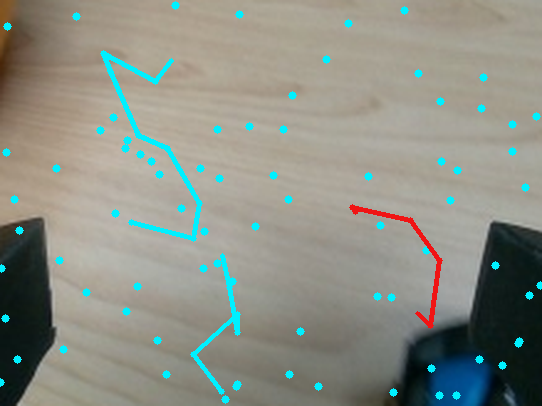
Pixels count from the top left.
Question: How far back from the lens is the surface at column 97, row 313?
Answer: 18.5 centimeters

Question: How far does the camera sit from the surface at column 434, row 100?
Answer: 23.5 centimeters

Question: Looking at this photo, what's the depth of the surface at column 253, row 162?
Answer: 21.9 centimeters

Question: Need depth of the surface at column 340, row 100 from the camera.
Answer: 23.5 centimeters

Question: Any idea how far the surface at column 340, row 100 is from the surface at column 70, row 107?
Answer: 11.8 centimeters

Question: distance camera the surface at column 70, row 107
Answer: 23.3 centimeters

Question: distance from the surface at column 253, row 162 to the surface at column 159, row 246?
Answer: 5.2 centimeters

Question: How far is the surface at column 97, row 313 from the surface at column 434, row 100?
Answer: 16.1 centimeters

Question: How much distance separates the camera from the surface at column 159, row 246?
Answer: 19.9 centimeters

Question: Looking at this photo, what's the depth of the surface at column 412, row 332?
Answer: 18.5 centimeters

